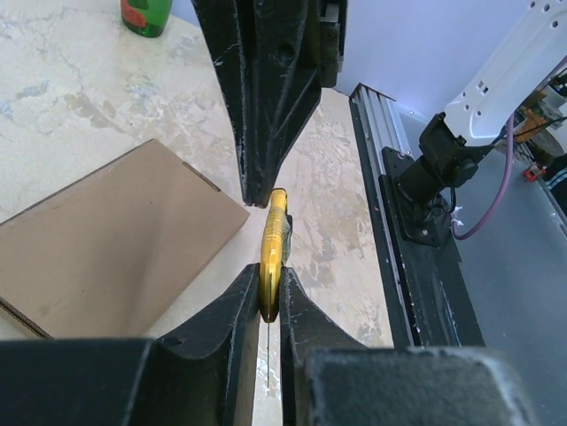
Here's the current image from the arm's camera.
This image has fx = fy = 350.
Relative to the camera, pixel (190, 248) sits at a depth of 12.3 inches.
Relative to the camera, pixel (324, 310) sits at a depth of 15.1 inches.
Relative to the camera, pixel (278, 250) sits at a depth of 5.5 inches.
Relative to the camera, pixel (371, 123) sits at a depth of 26.6 inches.
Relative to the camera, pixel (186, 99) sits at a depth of 18.7 inches.
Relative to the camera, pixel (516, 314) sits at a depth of 20.8 inches.
